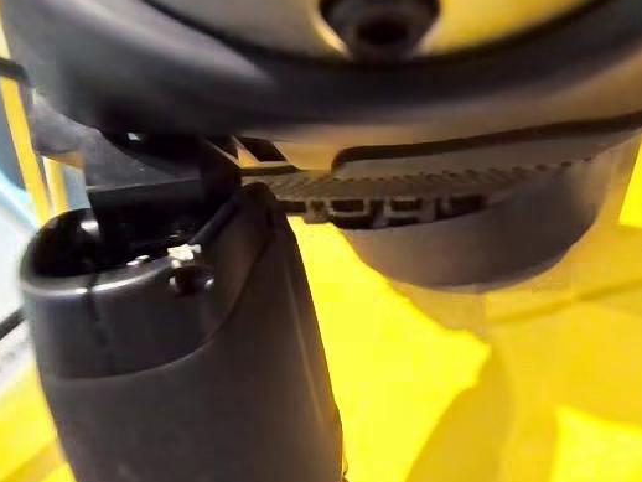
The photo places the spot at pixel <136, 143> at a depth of 6.7 centimetres.
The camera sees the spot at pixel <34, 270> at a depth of 5.1 centimetres.
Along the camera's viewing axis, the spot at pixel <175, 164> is 6.3 centimetres out.
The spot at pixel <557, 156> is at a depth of 6.8 centimetres.
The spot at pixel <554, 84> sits 5.1 centimetres from the camera.
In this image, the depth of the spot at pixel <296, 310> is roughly 6.9 centimetres.
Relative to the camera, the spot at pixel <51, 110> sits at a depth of 6.8 centimetres.
